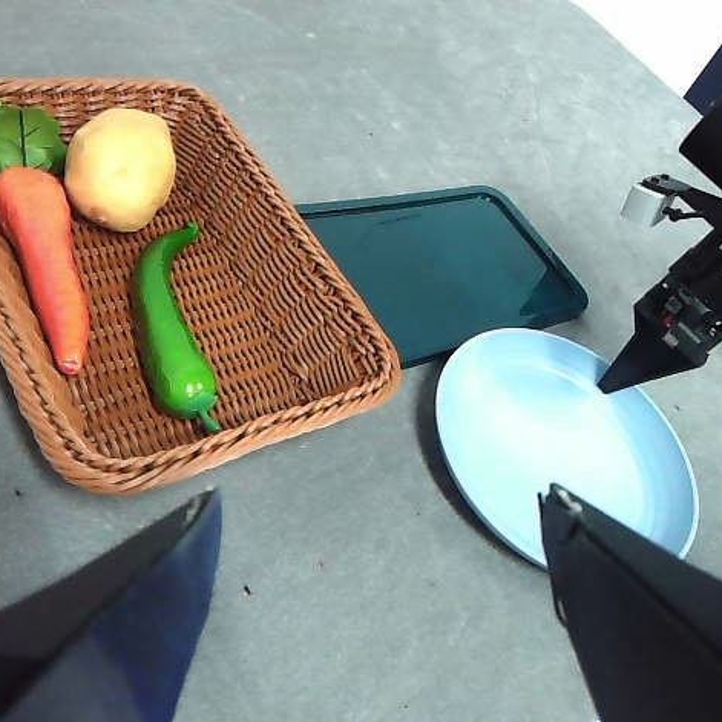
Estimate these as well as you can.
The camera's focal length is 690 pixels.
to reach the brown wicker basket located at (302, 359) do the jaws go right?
nope
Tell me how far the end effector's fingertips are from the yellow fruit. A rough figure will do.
around 36 centimetres
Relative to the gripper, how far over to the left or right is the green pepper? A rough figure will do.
left by 11 centimetres
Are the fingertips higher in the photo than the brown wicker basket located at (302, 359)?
nope
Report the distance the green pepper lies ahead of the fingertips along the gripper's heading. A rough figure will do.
around 23 centimetres
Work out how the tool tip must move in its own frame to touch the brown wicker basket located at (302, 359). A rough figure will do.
left by 5 centimetres / down by 8 centimetres / forward by 30 centimetres
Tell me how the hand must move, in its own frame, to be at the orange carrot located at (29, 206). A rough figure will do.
left by 20 centimetres / up by 2 centimetres / forward by 29 centimetres
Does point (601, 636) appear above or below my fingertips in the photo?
below
